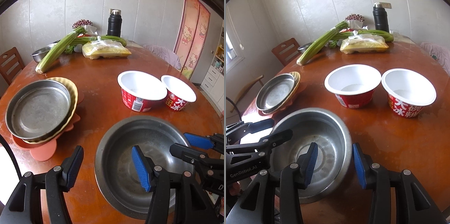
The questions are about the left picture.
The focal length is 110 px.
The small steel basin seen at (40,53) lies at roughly 355 mm from the camera.
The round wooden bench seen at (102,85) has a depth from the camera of 282 mm.
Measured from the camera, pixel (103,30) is 917 mm away.
